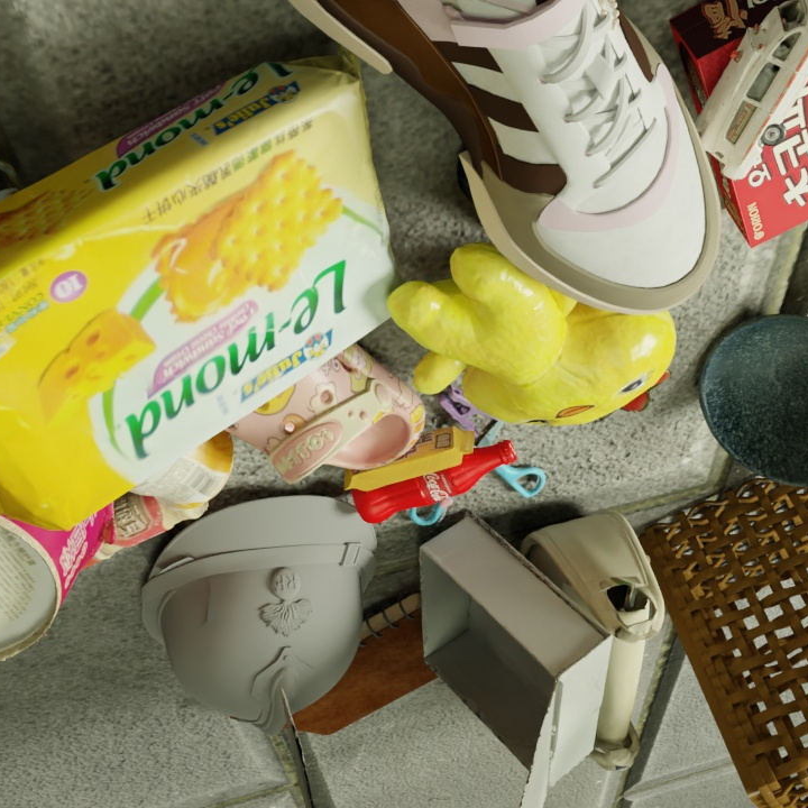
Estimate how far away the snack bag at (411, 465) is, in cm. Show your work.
Edge pixels: (345, 478), (475, 439)
Actual size parallel to the image plane ≈ 9.4 cm
Size in the image = √((475 − 345)² + (478 − 439)²) = 136 px
Focal length ≈ 1030 px
Depth = focal length × actual size ÷ size in the image = 1030 × 9.4 ÷ 136 = 71.2 cm
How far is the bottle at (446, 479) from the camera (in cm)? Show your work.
Edge pixels: (357, 511), (515, 454)
Actual size parallel to the image plane ≈ 12.1 cm
Size in the image = √((515 − 357)² + (511 − 454)²) = 168 px
Depth = focal length × actual size ÷ size in the image = 1030 × 12.1 ÷ 168 = 74.2 cm
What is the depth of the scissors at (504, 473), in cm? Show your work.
Edge pixels: (503, 423), (413, 523)
Actual size parallel to the image plane ≈ 10.3 cm
Size in the image = √((503 − 413)² + (523 − 423)²) = 135 px
Depth = focal length × actual size ÷ size in the image = 1030 × 10.3 ÷ 135 = 78.6 cm
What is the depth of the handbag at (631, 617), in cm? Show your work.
Edge pixels: (548, 526), (630, 766)
Actual size parallel to the image plane ≈ 21.6 cm
Size in the image = √((630 − 548)² + (766 − 526)²) = 254 px
Depth = focal length × actual size ÷ size in the image = 1030 × 21.6 ÷ 254 = 87.6 cm
